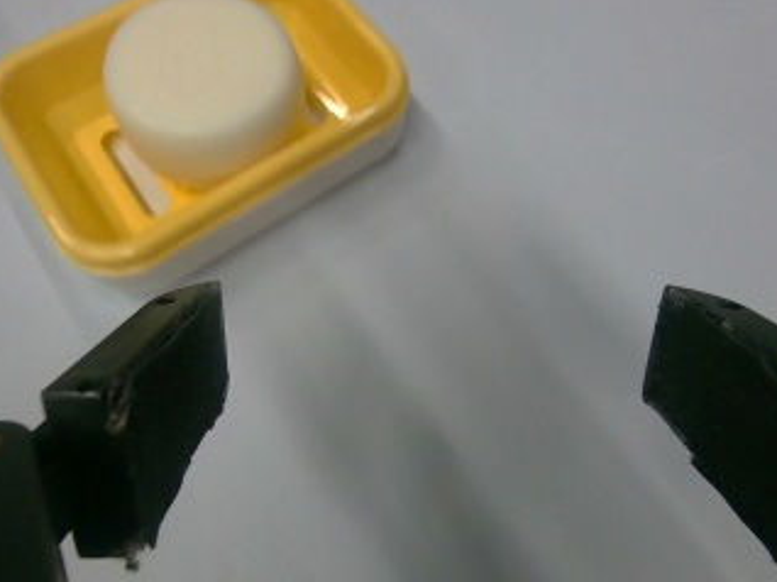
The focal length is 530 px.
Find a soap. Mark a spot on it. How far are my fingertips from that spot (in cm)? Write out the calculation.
Where the fingertips would meet: pixel (424, 319), depth ≈ 11.2 cm
Soap: pixel (204, 81), depth ≈ 16.8 cm
Forward = object depth - fingertip depth = 16.8 - 11.2 = 5.6 cm
Right of the fingertips ≈ -6.6 cm
Down from the fingertips ≈ -7.2 cm
Total distance = sqrt(forward^2 + right^2 + down^2) = sqrt(5.6^2 + (-6.6)^2 + (-7.2)^2) = 11.3 cm
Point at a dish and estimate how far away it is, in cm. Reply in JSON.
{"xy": [50, 216], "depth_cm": 16.2}
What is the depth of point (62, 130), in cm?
19.7
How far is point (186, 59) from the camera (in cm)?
17.0
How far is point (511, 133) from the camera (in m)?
0.225
